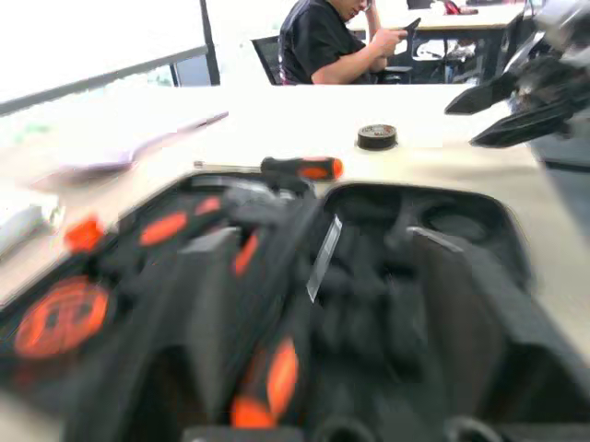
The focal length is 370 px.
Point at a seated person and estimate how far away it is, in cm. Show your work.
Pixel: (336, 38)
Edge pixels: (278, 42), (397, 42)
Span in the image = 397 - 278 = 119 px
True span ≈ 37.4 cm
Distance = focal length · true span / span in the image = 370 · 37.4 / 119 = 116.3 cm
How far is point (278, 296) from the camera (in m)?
0.207
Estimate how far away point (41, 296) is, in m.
0.231
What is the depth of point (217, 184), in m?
0.328
